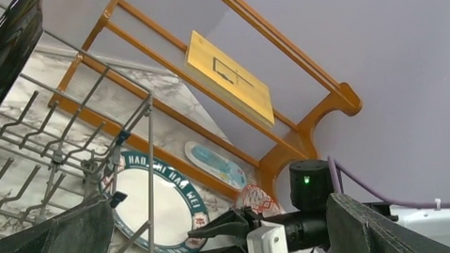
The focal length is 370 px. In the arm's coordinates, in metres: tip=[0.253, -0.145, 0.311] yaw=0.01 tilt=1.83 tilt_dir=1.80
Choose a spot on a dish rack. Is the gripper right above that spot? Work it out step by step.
Dish rack: pixel (151, 236)
Going straight down, the gripper lands: below the picture
Gap right in the picture: about 0.034 m
Gap up in the picture: about 0.122 m
Picture right, in the arm's axes = (cos(yaw), sin(yaw)) = (cos(0.01), sin(0.01)) = (1.000, 0.010)
Picture up, in the arm's axes = (-sin(yaw), cos(yaw)) = (-0.010, 1.000)
Move = gap right * picture right + gap up * picture up = 0.034 * (1.000, 0.010) + 0.122 * (-0.010, 1.000) = (0.033, 0.122) m
Target = tip + move = (0.253, -0.145) + (0.033, 0.122) = (0.286, -0.023) m
Distance to move = sqrt(0.033^2 + 0.122^2) = 0.126 m
Lined up (within 0.02 m)? 0.126 >= 0.02, so no
